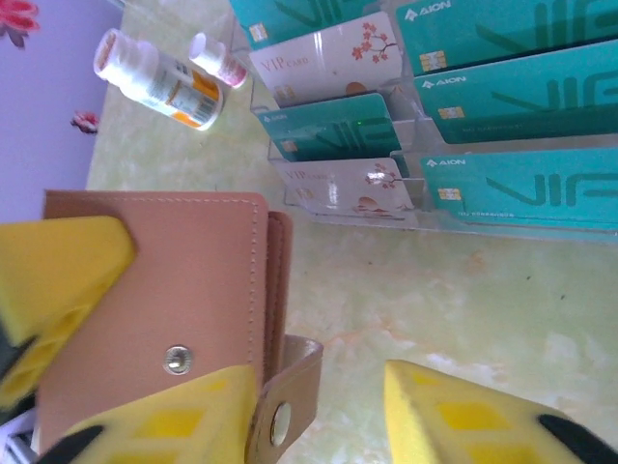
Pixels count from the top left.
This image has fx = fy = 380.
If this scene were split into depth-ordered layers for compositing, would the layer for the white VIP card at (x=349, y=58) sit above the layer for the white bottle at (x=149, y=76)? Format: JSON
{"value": "yes"}
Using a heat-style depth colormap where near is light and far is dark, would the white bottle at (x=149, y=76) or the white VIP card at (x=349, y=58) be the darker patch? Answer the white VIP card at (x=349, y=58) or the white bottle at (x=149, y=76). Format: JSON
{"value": "the white bottle"}
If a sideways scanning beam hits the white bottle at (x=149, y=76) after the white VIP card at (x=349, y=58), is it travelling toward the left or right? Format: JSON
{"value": "left"}
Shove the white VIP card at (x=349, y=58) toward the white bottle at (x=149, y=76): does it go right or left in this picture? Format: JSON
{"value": "left"}
